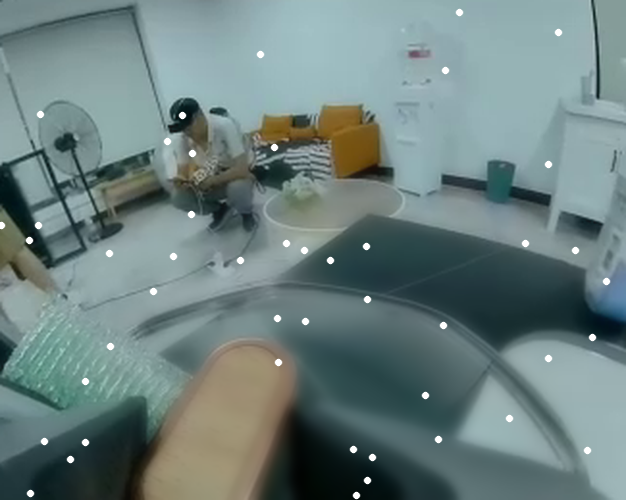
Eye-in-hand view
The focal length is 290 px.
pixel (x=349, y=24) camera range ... 2.41 m
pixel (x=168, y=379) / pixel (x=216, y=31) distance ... 4.56 m
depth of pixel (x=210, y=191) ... 1.85 m
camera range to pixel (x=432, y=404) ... 0.15 m
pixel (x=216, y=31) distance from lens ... 3.29 m
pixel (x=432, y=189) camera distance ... 2.51 m
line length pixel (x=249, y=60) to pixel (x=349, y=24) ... 1.45 m
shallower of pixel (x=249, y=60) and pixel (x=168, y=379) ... pixel (x=168, y=379)
